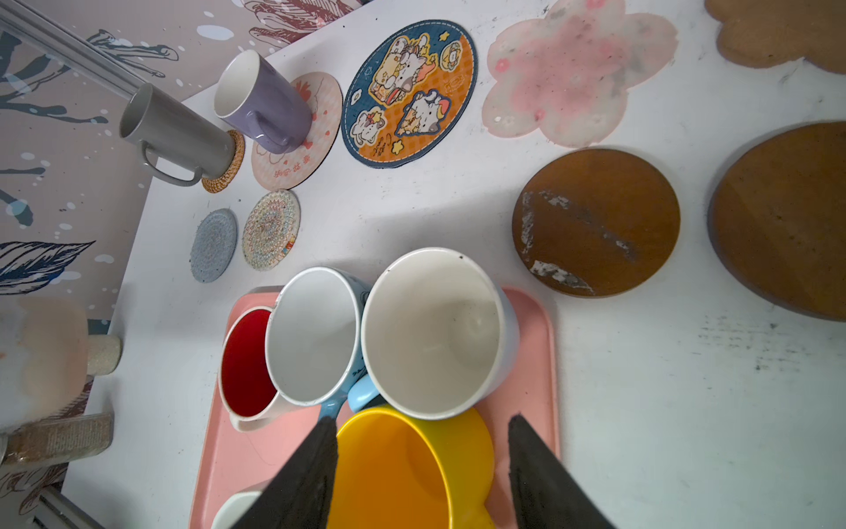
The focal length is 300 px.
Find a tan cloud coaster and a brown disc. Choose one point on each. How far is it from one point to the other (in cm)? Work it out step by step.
Tan cloud coaster: at (768, 31), depth: about 20.5 cm
Brown disc: at (595, 221), depth: about 22.1 cm
Difference across the image: about 16.4 cm
Depth difference = 22.1 - 20.5 = 1.6 cm
Straight-line distance = sqrt(difference across the image^2 + depth difference^2) = sqrt(16.4^2 + 1.6^2) = 16.5 cm
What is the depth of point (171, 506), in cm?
36.6
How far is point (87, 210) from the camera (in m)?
0.582
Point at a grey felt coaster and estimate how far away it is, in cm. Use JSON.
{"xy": [215, 239], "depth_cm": 45.0}
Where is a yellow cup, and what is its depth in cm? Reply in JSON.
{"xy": [415, 469], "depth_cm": 23.6}
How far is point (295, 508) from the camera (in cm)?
6.7
